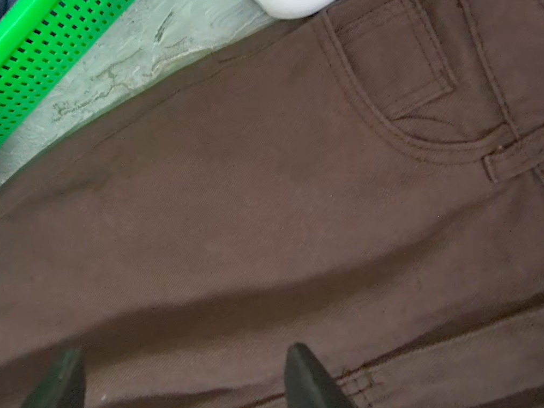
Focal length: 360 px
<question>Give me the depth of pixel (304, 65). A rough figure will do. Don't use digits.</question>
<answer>two hundred sixteen millimetres</answer>
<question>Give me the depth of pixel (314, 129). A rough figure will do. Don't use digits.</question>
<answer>two hundred eighteen millimetres</answer>
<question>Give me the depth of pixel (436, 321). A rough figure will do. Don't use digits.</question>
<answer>two hundred fifteen millimetres</answer>
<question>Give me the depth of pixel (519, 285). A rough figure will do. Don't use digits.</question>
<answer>two hundred twelve millimetres</answer>
